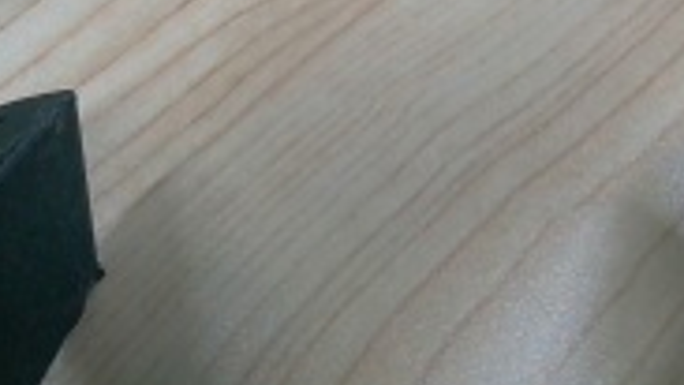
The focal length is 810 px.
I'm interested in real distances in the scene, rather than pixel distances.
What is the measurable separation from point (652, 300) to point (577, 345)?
11 millimetres

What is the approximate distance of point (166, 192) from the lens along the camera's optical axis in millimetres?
106

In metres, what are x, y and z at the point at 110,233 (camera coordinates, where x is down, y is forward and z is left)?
(0.005, 0.104, 0.029)

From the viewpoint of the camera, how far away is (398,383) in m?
0.097

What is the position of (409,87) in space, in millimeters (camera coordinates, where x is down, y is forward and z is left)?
(-15, 112, -9)

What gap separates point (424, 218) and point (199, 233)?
0.029m

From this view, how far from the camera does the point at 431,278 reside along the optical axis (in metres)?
0.102

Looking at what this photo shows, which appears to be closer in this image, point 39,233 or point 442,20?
point 39,233

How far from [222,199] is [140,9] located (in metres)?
0.033

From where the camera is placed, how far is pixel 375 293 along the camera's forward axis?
101 millimetres

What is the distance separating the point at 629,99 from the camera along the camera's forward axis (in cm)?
11.1

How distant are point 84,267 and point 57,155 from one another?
0.055 ft

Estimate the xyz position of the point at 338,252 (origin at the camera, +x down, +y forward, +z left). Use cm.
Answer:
(0.7, 10.3, 0.0)

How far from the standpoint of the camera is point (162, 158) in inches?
4.25

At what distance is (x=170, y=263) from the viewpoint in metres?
0.102

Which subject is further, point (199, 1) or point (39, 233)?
point (199, 1)

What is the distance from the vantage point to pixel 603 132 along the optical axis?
10.9 centimetres

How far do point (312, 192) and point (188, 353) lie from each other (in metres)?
0.025

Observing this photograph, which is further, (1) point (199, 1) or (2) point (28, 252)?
(1) point (199, 1)

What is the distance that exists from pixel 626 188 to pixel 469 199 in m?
0.021

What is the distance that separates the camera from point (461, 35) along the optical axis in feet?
0.378
